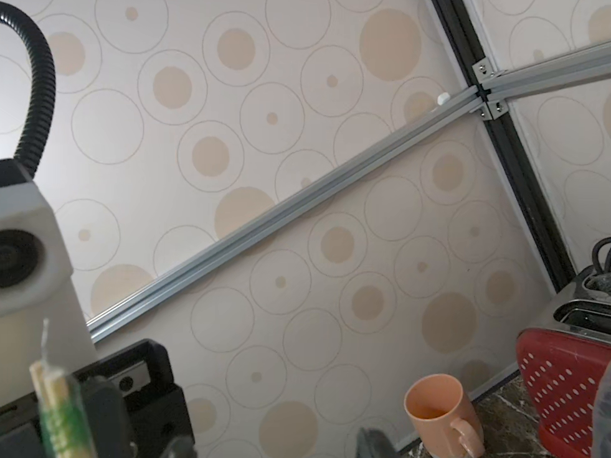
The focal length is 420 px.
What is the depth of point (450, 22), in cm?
66.1
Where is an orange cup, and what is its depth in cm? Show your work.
Pixel: (439, 393)
Edge pixels: (419, 435), (473, 407)
Size in the image = √((473 − 419)² + (435 − 407)²) = 61 px
True size ≈ 8.5 cm
Distance = focal length × true size / size in the image = 420 × 8.5 / 61 = 58.5 cm
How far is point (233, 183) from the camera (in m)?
0.66
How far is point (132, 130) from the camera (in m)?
0.63
